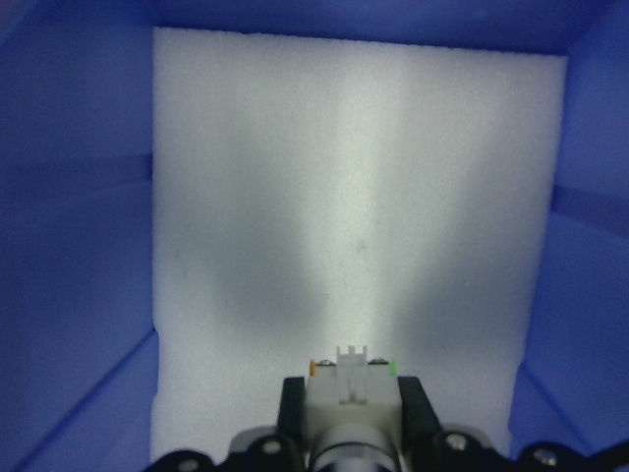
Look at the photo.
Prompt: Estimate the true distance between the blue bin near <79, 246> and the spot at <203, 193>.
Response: 70 mm

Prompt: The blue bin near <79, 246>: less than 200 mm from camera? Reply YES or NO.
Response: YES.

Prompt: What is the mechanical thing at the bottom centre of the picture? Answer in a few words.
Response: A robot gripper

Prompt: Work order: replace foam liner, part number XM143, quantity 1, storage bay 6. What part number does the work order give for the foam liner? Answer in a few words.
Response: XM143

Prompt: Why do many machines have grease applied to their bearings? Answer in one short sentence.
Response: Grease reduces friction and wear between the moving parts.

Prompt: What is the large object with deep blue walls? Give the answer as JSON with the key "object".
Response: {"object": "bin"}

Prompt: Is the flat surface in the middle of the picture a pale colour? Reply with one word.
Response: Yes

